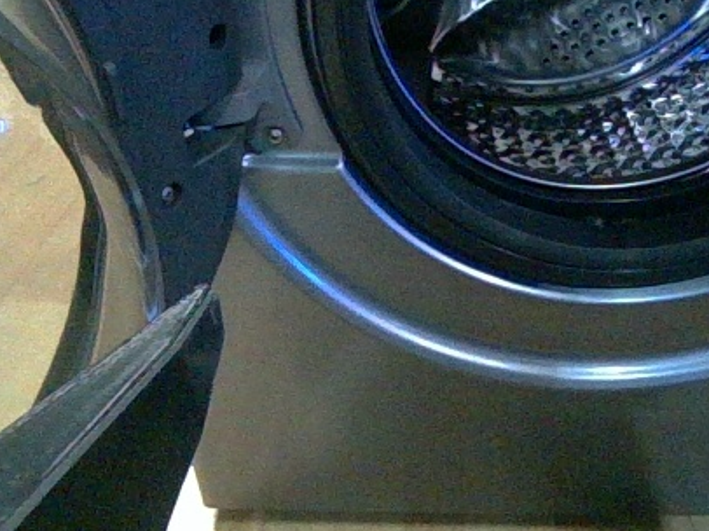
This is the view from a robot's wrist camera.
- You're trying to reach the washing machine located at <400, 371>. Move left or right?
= left
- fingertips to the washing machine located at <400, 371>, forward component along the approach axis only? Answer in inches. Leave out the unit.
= 10.8
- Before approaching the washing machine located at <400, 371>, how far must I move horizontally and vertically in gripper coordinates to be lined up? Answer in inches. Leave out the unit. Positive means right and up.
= -1.2, -11.2
